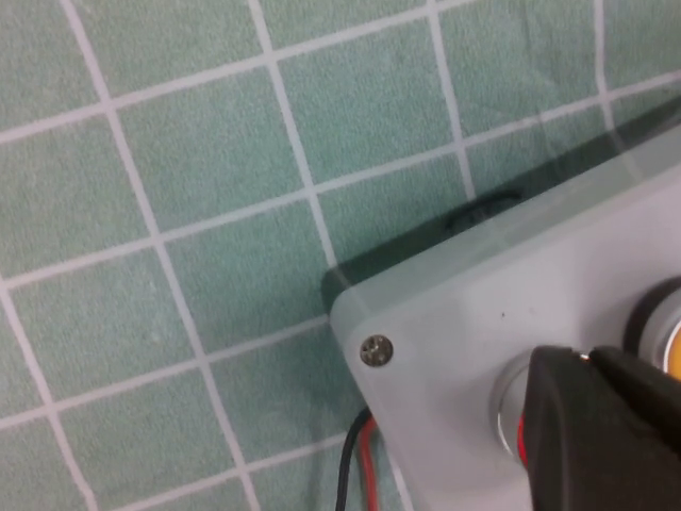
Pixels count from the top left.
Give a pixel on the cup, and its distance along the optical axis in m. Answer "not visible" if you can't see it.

not visible

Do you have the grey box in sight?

Yes.

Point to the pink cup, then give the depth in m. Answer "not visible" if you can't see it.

not visible

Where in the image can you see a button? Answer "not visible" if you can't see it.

(521,442)

